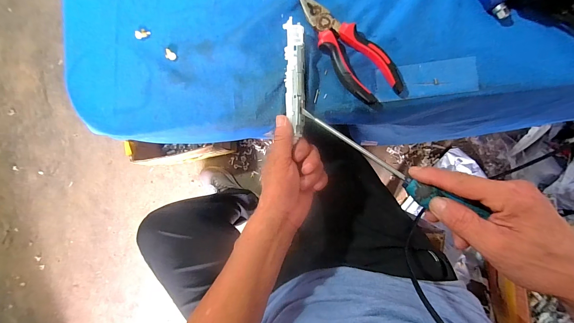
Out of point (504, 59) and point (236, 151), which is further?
point (236, 151)

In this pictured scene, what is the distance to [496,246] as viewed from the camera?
0.204m

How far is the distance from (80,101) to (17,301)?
1.288m

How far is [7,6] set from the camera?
1195 millimetres

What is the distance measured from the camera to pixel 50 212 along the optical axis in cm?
108.9

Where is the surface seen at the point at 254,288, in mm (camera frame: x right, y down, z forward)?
(-36, 141, 296)

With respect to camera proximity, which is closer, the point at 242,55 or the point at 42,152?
the point at 242,55

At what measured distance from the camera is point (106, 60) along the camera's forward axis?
0.382 metres

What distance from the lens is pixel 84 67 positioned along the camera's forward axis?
388 millimetres

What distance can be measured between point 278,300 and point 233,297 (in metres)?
0.138

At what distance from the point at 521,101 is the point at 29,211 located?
1618mm

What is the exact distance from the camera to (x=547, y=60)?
0.996 feet

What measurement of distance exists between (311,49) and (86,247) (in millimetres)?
1218

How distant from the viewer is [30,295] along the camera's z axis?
110.8 cm

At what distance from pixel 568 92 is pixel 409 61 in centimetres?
20.2

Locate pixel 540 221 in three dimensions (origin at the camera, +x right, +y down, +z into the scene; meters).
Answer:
(0.186, 0.044, 0.196)

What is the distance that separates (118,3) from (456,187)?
1.609ft

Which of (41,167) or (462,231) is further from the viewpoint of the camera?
(41,167)

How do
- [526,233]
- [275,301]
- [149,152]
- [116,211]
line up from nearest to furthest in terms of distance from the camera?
1. [526,233]
2. [275,301]
3. [149,152]
4. [116,211]

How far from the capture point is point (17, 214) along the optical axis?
1.122m

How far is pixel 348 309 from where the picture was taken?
1.047 ft

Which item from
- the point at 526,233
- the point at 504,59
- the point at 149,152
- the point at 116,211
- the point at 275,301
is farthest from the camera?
the point at 116,211

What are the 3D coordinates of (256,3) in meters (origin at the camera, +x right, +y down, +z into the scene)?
(-0.040, -0.210, 0.355)
